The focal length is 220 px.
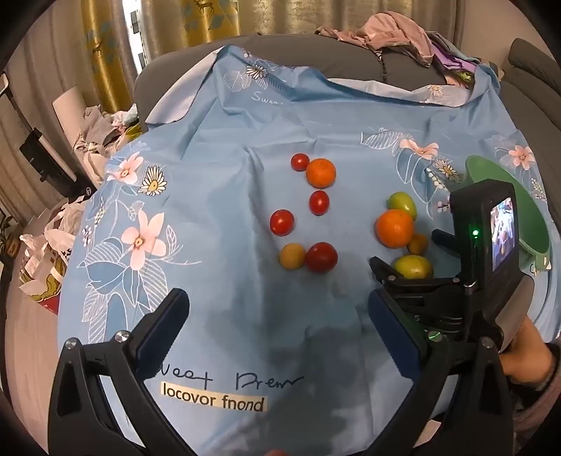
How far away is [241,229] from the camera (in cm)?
22.9

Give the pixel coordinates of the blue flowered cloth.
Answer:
(245, 140)

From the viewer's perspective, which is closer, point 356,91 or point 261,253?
point 261,253

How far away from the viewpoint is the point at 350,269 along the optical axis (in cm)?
21.6

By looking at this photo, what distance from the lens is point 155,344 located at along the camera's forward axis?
68 millimetres

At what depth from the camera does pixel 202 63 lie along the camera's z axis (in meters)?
0.40

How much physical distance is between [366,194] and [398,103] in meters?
0.47

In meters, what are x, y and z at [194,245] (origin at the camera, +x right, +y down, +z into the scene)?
(-0.102, 0.018, 0.238)

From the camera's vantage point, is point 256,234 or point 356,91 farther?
point 356,91

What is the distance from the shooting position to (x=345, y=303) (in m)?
0.19

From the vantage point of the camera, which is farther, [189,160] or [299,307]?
[189,160]

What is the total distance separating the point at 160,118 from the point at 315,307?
59.9 cm

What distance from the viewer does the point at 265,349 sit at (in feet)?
0.54

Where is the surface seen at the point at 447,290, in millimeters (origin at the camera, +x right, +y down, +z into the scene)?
(129, 48, 124)

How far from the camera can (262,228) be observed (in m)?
0.23

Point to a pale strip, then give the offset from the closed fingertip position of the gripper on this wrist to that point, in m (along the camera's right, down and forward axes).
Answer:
(213, 400), offset (-0.058, 0.112, 0.004)

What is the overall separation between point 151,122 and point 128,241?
16.50 inches

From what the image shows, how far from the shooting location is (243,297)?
0.647 feet

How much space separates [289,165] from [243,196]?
0.366 ft
